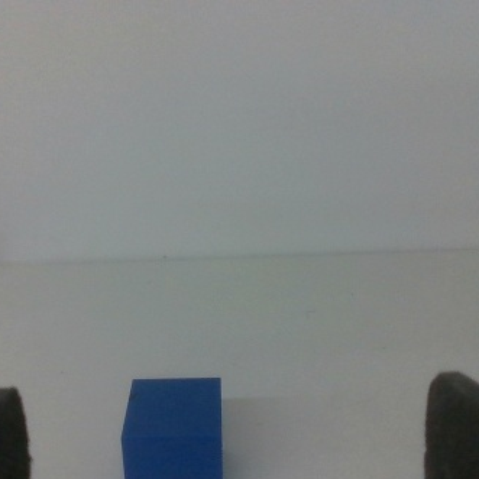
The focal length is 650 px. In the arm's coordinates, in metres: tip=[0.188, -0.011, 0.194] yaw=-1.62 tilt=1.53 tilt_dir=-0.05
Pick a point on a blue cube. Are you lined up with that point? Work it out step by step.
Blue cube: pixel (175, 444)
Spot straight below the gripper: below the picture
Gap right in the picture: about -0.022 m
Gap up in the picture: about 0.162 m
Picture right, in the arm's axes = (cos(yaw), sin(yaw)) = (cos(-1.62), sin(-1.62)) = (-0.049, -0.999)
Picture up, in the arm's axes = (-sin(yaw), cos(yaw)) = (0.999, -0.049)
Move = gap right * picture right + gap up * picture up = -0.022 * (-0.049, -0.999) + 0.162 * (0.999, -0.049) = (0.163, 0.014) m
Goal = tip + move = (0.188, -0.011) + (0.163, 0.014) = (0.351, 0.003) m
Length of the move = sqrt(0.163^2 + 0.014^2) = 0.164 m
Lined up (within 0.02 m)? 0.164 >= 0.02, so no
